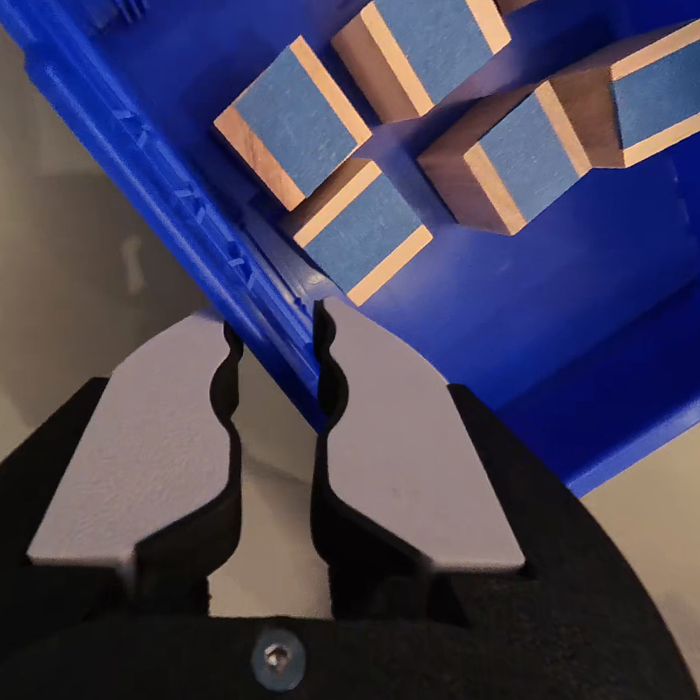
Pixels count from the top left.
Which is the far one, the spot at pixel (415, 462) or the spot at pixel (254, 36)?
The spot at pixel (254, 36).
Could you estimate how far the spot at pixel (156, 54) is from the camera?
Roughly 15.8 cm.
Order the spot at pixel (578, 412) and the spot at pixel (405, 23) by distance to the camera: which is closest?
The spot at pixel (405, 23).
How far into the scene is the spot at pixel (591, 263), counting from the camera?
Roughly 25.4 cm.
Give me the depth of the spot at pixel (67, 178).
Roughly 16.9 cm.
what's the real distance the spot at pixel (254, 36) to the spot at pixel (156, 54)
Roughly 3.7 cm.
